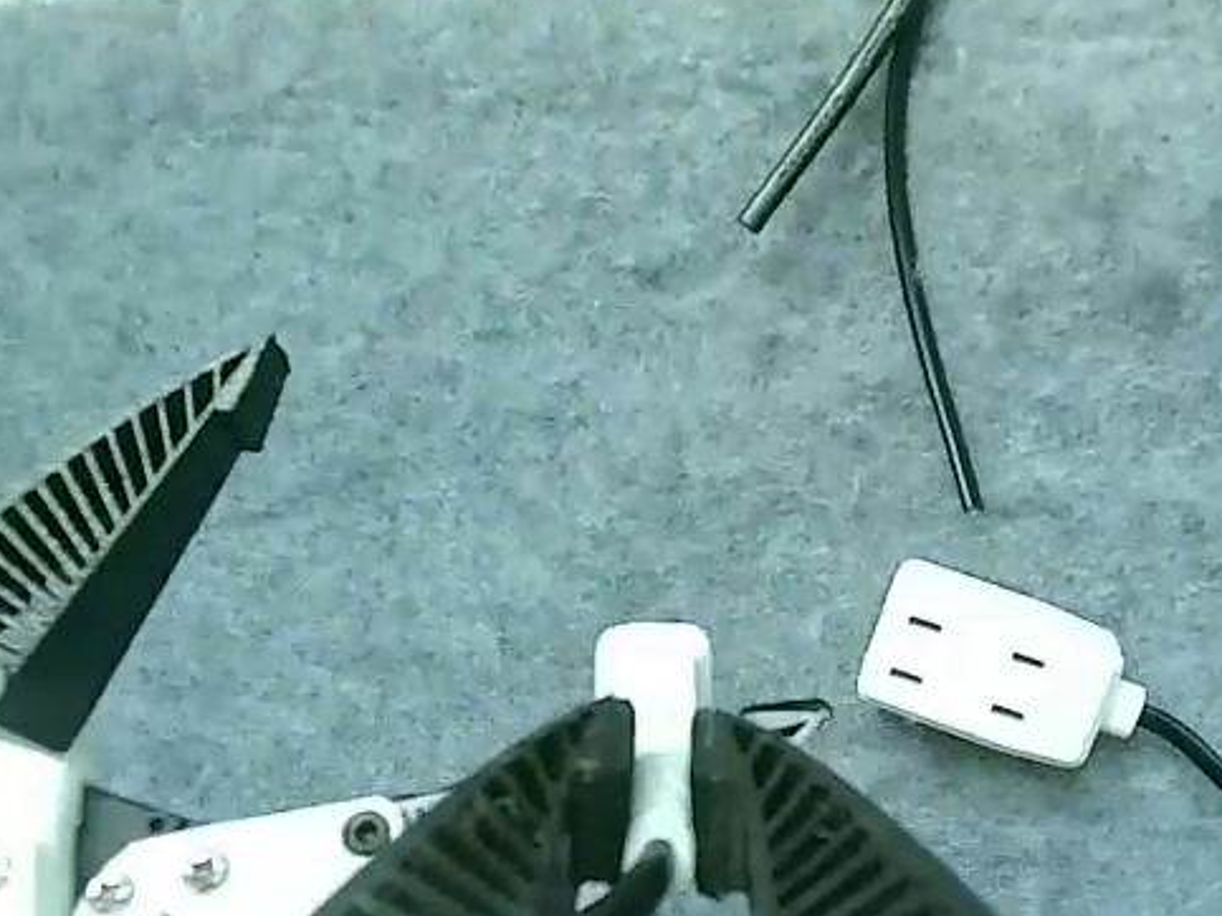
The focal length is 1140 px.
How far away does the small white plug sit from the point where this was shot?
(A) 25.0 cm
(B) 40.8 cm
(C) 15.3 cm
(C)
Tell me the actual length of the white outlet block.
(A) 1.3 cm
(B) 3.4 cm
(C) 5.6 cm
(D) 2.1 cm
(C)
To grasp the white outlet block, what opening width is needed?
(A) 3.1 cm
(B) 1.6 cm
(A)
